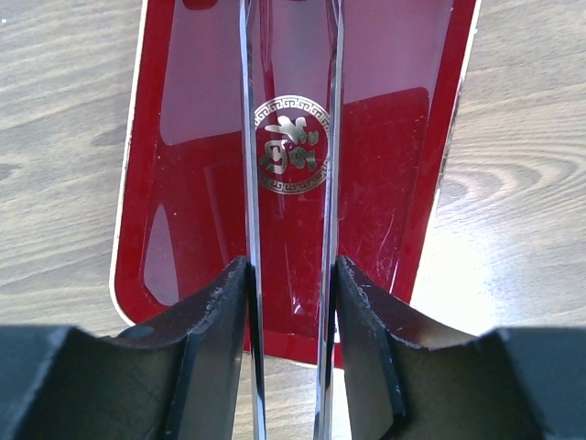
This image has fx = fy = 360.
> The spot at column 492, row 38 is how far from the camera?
around 19.2 centimetres
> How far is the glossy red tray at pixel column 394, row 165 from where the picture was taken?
around 20.0 centimetres
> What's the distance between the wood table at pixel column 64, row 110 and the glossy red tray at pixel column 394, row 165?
around 19.5 centimetres
